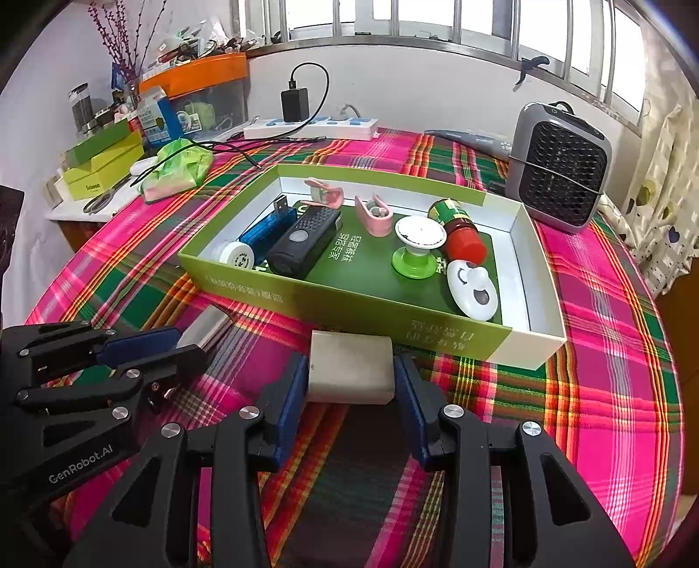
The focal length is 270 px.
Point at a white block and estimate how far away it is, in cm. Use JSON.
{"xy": [350, 372], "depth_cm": 11.4}
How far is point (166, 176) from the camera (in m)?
0.263
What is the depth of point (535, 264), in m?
0.158
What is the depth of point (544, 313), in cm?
13.4
